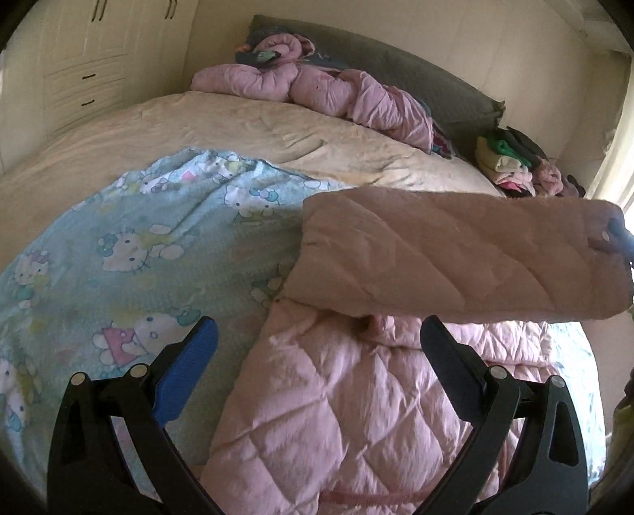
Input: What's the camera's distance to point column 149, row 407, in inches? Round it. Tell me briefly.
Output: The camera is 2 in from point column 149, row 407.
Input: Estimate the distance between the camera and point column 330, row 104. (Unit: inches) Round it. Tell me briefly.
Output: Depth: 43 in.
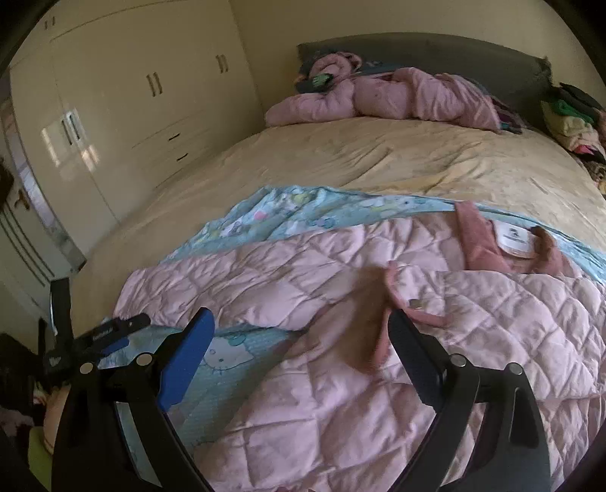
Input: What's the camera's distance to point column 234, row 399, in inches? Round it. Tell me briefly.
Output: The camera is 9 in from point column 234, row 399.
Input: Estimate the distance between the camera and point column 394, row 270. (Unit: inches) Round it. Tell me briefly.
Output: Depth: 10 in.
